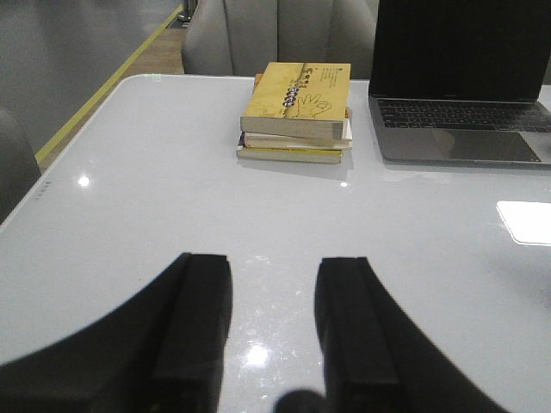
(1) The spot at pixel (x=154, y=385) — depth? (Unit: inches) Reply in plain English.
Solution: The spot at pixel (x=154, y=385) is at a depth of 2.9 in.
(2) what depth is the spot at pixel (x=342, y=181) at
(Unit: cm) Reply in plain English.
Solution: The spot at pixel (x=342, y=181) has a depth from the camera of 58.1 cm.
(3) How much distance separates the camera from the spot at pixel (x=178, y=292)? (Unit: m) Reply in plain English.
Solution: In this image, the depth of the spot at pixel (x=178, y=292) is roughly 0.096 m.
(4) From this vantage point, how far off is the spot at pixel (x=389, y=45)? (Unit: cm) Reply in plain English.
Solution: Relative to the camera, the spot at pixel (x=389, y=45) sits at a depth of 73.4 cm.
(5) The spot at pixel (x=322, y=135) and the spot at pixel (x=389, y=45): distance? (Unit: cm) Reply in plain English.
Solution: The real-world distance between the spot at pixel (x=322, y=135) and the spot at pixel (x=389, y=45) is approximately 26.0 cm.
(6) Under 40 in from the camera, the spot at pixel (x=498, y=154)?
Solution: yes
